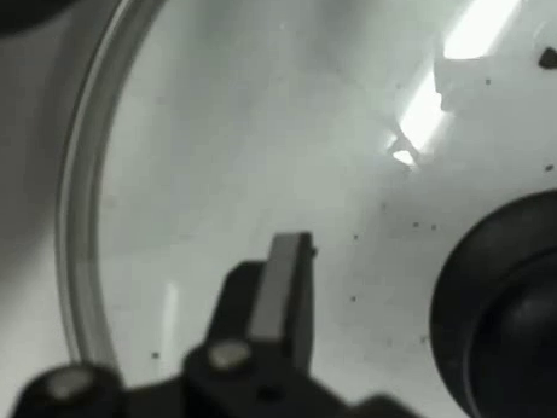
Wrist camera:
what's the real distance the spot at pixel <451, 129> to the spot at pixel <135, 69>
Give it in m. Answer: 0.084 m
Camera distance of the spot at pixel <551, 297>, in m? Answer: 0.175 m
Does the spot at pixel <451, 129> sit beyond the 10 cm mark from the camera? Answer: yes
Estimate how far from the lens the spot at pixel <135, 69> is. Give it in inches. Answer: 9.3 in
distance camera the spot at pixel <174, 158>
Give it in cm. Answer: 23.9 cm
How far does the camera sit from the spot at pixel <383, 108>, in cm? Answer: 22.4 cm
